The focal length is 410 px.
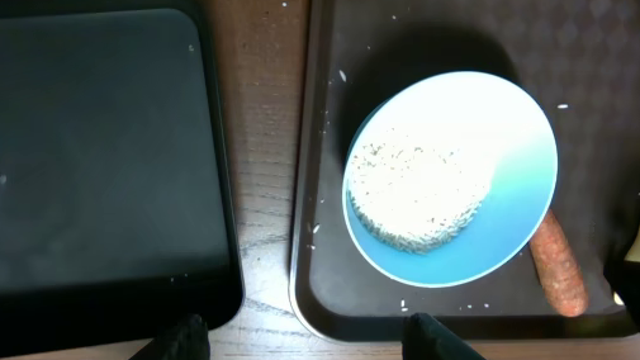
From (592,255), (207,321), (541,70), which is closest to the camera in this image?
(207,321)

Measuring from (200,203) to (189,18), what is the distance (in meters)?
0.106

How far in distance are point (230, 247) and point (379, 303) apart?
0.376 ft

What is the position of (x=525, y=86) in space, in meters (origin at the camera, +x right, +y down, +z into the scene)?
(0.128, -0.058, 0.263)

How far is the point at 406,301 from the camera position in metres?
0.297

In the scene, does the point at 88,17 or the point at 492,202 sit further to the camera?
the point at 492,202

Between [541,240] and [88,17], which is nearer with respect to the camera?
[88,17]

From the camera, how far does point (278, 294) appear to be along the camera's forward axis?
0.917ft

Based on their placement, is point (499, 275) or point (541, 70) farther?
point (499, 275)

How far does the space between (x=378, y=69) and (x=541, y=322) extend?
234 mm

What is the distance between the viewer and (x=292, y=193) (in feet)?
0.853

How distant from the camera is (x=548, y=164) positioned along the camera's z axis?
22.9cm

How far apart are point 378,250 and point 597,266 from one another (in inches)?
7.32

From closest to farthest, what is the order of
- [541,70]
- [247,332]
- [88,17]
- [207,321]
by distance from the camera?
[88,17] → [207,321] → [541,70] → [247,332]

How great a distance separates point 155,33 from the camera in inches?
8.61

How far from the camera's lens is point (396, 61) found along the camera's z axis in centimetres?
24.4

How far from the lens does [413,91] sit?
217 millimetres

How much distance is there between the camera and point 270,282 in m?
0.276

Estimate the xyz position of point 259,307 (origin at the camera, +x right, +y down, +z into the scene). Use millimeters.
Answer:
(-42, 88, 280)

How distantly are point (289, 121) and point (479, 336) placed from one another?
21.5cm

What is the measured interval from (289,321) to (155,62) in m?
0.189

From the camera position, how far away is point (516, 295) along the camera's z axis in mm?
311

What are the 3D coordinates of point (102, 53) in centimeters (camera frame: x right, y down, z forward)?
(-11.8, -6.8, 21.7)
